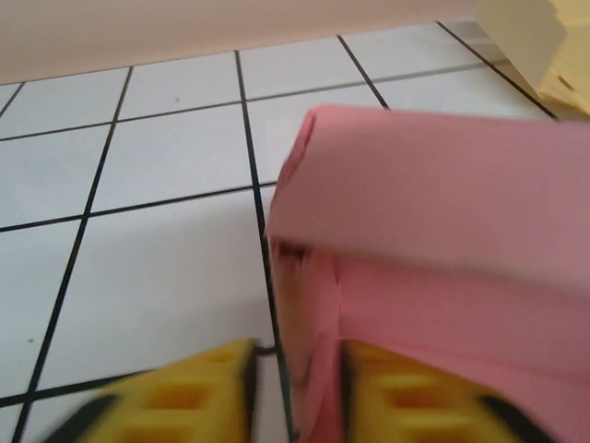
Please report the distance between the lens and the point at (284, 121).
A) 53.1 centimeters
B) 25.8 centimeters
B)

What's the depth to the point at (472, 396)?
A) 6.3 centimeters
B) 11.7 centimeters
A)

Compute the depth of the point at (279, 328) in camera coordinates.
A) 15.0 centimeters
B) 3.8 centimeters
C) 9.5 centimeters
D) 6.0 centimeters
A)

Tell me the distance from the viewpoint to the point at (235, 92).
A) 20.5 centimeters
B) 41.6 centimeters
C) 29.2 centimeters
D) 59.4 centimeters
C)

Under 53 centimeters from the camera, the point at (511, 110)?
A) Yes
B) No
A)

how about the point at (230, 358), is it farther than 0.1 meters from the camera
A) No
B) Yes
A)

